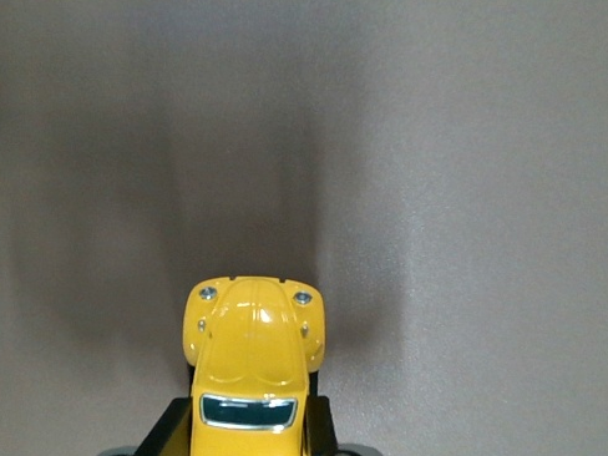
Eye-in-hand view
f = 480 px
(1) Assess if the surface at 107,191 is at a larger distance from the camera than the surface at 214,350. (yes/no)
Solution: yes
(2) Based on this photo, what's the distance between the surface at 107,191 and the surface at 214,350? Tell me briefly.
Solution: I get 6.9 centimeters.
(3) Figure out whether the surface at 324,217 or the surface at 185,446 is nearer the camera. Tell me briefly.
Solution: The surface at 185,446 is closer.
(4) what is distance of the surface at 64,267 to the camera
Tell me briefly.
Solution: Roughly 16.6 centimeters from the viewpoint.
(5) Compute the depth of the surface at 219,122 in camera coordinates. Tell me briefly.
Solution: Around 16.5 centimeters.
